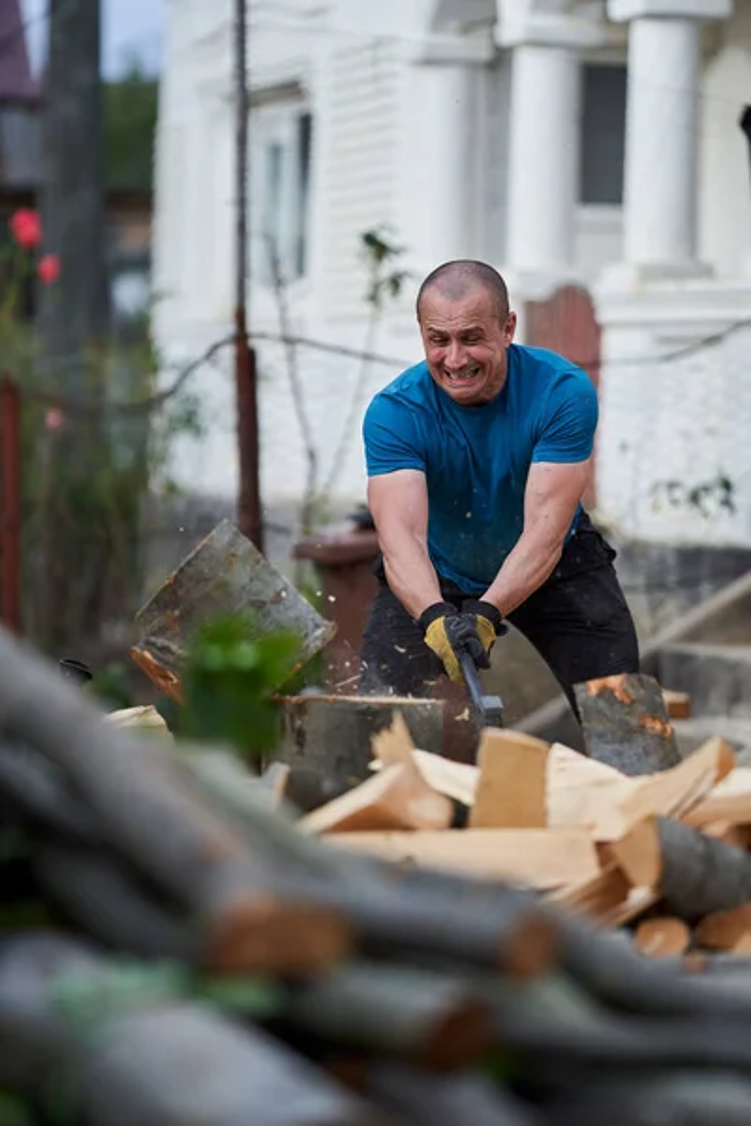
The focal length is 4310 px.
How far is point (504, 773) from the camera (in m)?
6.520
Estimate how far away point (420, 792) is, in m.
6.831
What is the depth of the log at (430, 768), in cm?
692.1
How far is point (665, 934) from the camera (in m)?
5.993
